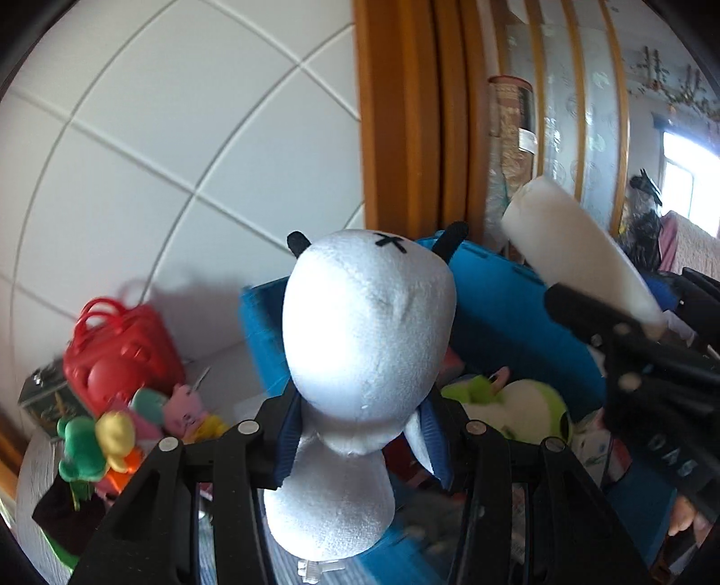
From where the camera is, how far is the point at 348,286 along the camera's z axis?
0.069 m

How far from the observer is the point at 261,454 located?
0.219 ft

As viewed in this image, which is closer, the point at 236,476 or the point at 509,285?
the point at 236,476

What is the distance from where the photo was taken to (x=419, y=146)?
2.049 feet

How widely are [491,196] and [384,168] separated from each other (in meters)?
0.495

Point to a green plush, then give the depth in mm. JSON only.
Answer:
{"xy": [522, 410], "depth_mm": 282}

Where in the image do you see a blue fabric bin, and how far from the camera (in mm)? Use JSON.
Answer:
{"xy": [504, 315], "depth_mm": 431}

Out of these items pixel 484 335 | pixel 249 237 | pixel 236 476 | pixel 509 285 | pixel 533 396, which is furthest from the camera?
pixel 249 237

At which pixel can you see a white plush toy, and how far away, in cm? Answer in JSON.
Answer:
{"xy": [365, 333], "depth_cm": 6.9}

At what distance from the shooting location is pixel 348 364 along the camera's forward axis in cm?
7.3

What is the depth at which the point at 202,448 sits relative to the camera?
0.219ft

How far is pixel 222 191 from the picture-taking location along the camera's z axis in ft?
1.796

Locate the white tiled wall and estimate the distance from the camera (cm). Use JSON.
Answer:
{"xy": [158, 158], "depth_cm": 42.1}

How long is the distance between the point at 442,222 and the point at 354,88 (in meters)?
0.488

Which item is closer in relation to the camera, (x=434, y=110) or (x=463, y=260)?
(x=463, y=260)

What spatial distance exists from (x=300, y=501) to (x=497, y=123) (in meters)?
1.173

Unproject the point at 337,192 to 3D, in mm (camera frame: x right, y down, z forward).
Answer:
(-57, -311, 721)

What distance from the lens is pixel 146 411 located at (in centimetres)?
39.9

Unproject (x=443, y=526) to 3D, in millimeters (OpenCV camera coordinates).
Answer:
(81, 212, 193)

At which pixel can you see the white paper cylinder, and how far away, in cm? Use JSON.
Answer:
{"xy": [581, 252], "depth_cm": 8.8}

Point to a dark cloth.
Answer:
(63,513)

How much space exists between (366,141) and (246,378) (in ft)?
2.154

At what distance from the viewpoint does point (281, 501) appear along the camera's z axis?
0.080 meters
